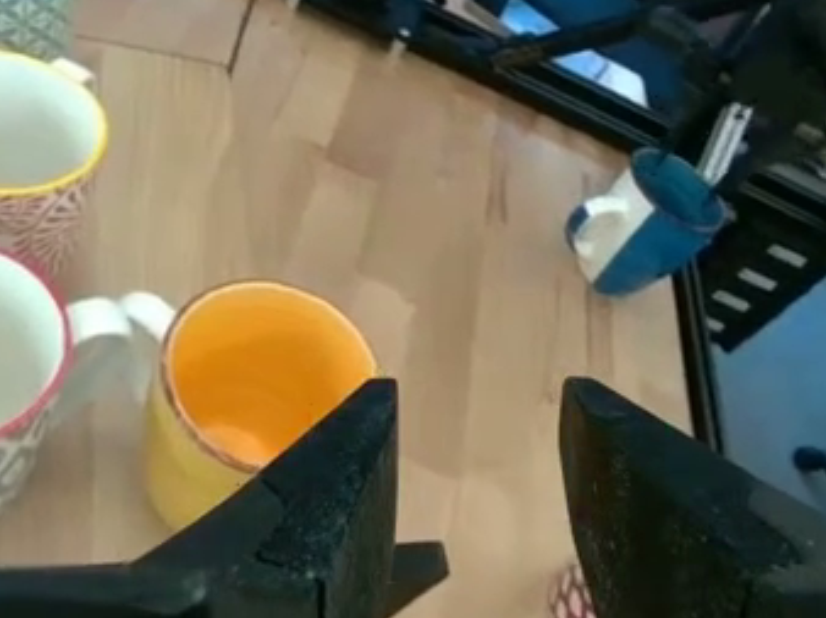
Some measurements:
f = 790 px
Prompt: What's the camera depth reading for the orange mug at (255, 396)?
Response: 36.3 centimetres

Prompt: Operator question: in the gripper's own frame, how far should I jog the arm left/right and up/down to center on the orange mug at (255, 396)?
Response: left 7.9 centimetres, then down 12.3 centimetres

